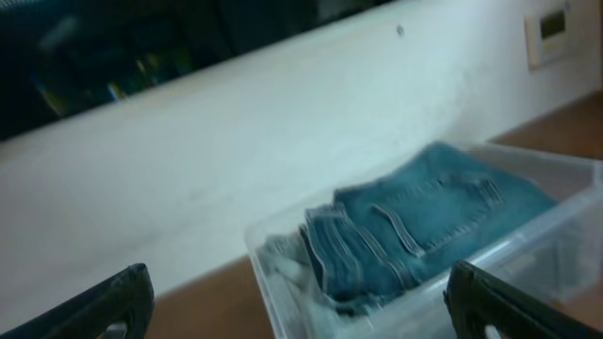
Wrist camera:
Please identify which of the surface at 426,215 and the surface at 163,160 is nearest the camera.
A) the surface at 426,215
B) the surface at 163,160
A
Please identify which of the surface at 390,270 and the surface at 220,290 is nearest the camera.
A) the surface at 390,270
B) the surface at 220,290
A
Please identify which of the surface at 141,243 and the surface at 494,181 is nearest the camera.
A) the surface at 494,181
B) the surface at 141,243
A
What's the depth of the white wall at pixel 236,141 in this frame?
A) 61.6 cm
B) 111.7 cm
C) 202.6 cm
A
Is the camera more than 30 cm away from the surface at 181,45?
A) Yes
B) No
A
